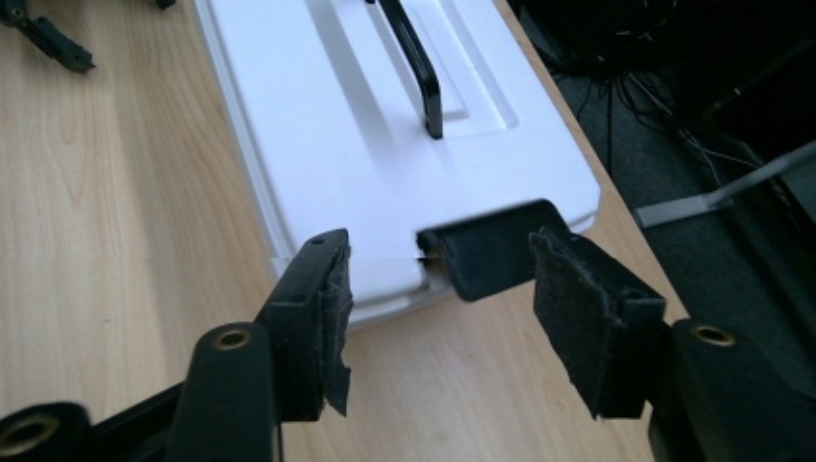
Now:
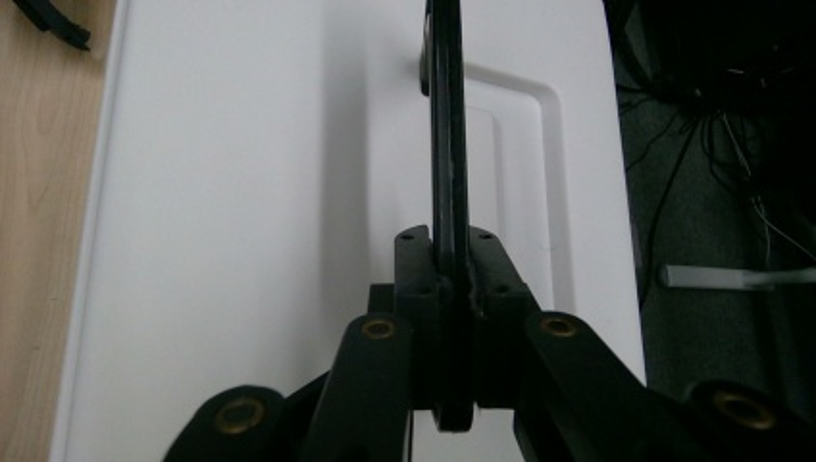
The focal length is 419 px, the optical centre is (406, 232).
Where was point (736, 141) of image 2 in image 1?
[648, 91]
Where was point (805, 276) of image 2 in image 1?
[752, 179]
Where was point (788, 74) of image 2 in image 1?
[664, 24]
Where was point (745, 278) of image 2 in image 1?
[705, 200]
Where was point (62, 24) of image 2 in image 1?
[71, 47]
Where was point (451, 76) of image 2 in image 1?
moved
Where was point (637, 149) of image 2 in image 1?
hidden
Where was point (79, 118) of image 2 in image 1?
[96, 124]
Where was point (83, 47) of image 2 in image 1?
[89, 65]
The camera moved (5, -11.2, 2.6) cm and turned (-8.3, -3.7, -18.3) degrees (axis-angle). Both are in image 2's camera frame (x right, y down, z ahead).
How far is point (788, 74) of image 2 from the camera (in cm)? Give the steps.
Same point in image 1: (664, 24)
Lens distortion: small
Without the rotation = (664, 24) rotated by (8.3, 3.7, 18.3) degrees = (794, 42)
Shift in y = 42 - 74 = -32 px
Pixels from centre = 42 - 232 = -190 px
Depth = (focal length * move down - pixels from centre * move ahead) / shift = (419 * (-11.2) - (-190) * 2.6) / (-32) = (-4692.8 - (-494)) / (-32) = -4198.8 / (-32) = 131.2 cm
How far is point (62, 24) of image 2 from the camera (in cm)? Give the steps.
Same point in image 1: (71, 47)
Lens distortion: small
Without the rotation = (71, 47) rotated by (8.3, 3.7, 18.3) degrees = (171, -120)
Shift in y = -120 - 24 = -144 px
Pixels from centre = -120 - 232 = -352 px
Depth = (focal length * move down - pixels from centre * move ahead) / shift = (419 * (-11.2) - (-352) * 2.6) / (-144) = (-4692.8 - (-915.2)) / (-144) = -3777.6 / (-144) = 26.2 cm
